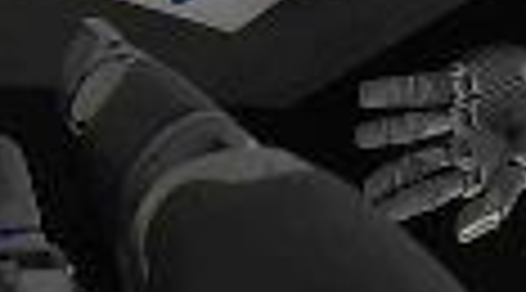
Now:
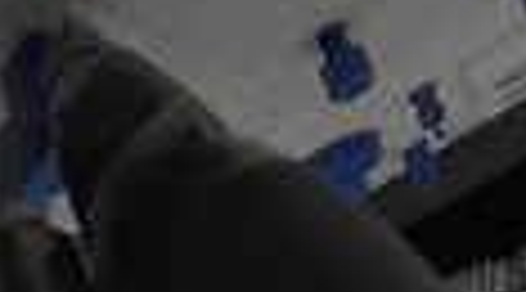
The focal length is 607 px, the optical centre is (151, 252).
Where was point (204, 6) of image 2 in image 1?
out of view
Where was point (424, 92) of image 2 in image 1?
out of view
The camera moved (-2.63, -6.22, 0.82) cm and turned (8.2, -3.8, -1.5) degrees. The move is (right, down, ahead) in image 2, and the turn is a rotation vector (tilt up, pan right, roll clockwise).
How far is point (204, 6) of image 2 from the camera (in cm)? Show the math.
Match in image 1: out of view, so can't triangulate
Depth ≈ 12.1 cm
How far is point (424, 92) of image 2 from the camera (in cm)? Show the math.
Match in image 1: out of view, so can't triangulate
Depth ≈ 27.1 cm
